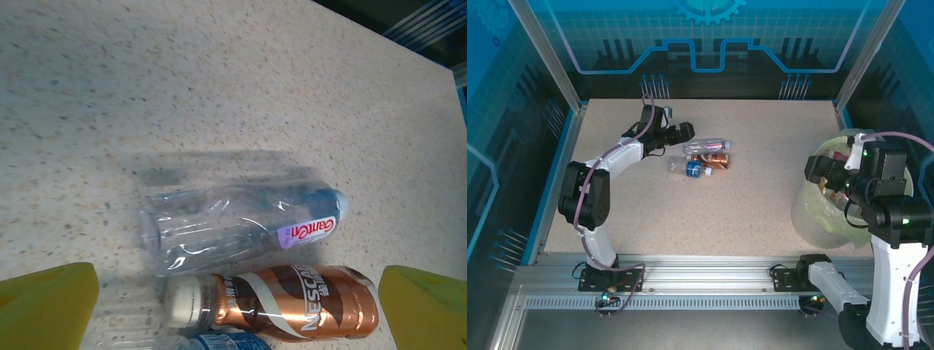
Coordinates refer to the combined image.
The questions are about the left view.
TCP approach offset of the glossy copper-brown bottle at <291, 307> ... 6.3 centimeters.
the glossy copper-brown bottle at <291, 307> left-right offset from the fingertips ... Right by 3.7 centimeters.
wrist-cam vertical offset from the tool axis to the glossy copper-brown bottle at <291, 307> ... Down by 9.5 centimeters.
